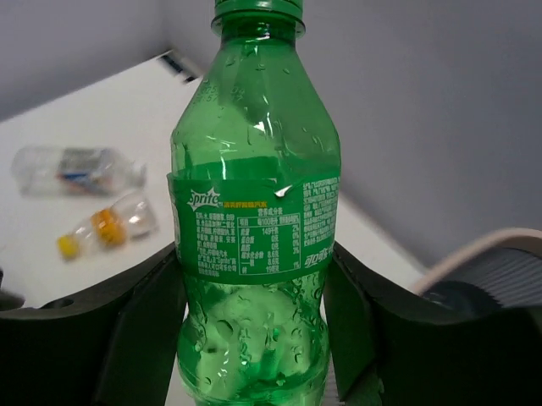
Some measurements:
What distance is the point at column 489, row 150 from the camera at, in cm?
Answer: ~40.6 centimeters.
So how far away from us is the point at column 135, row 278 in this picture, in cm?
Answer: ~9.5 centimeters.
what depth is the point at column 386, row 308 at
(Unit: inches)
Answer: ~2.9 inches.
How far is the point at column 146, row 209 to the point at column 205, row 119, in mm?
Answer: ~523 millimeters.
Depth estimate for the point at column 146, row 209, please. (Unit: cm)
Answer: ~58.2 centimeters.
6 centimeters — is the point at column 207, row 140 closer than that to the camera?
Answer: No.
